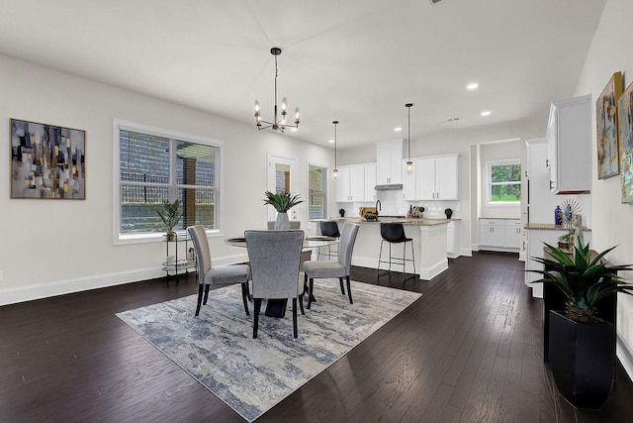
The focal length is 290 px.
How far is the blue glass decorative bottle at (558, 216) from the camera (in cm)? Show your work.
Opposite edges: (558, 205), (558, 225)
Physical size ≈ 27.8 cm
Apparent size = 225 - 205 = 20 px
Depth = focal length * physical size / apparent size = 290 * 27.8 / 20 = 403.1 cm
